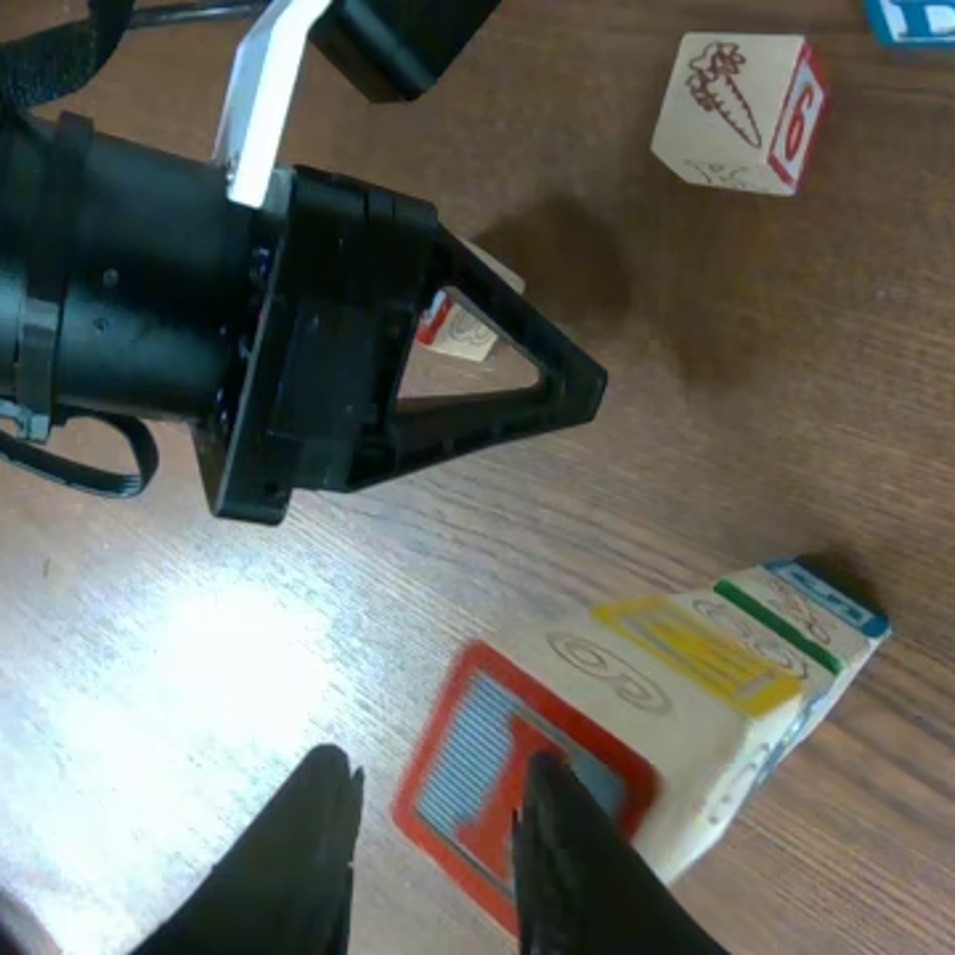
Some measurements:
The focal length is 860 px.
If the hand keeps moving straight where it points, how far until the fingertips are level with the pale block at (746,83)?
15.6 centimetres
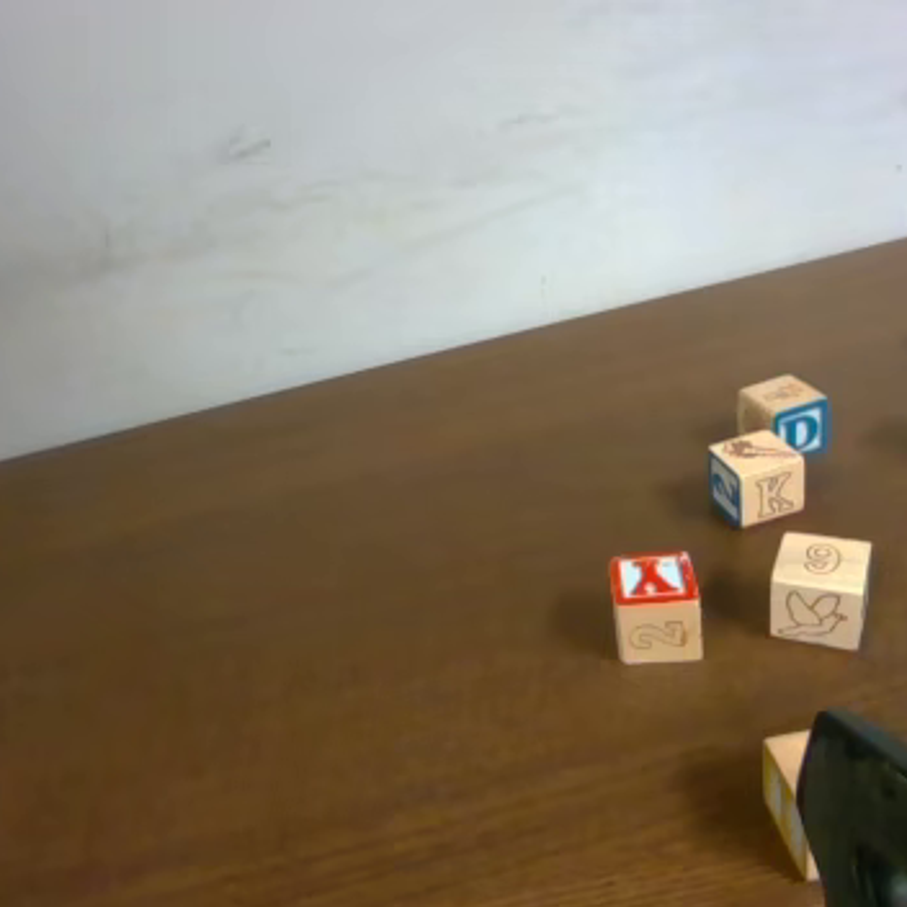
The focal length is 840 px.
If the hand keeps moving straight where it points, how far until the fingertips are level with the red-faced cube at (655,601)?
18.7 centimetres
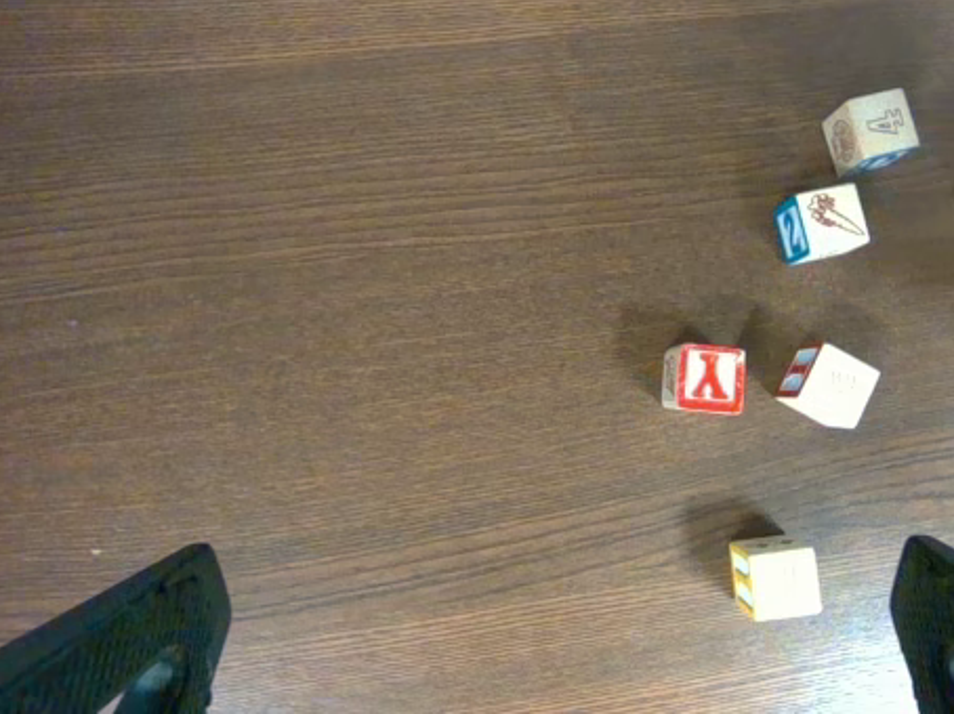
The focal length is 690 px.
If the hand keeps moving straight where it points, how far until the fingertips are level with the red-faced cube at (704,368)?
20.3 centimetres
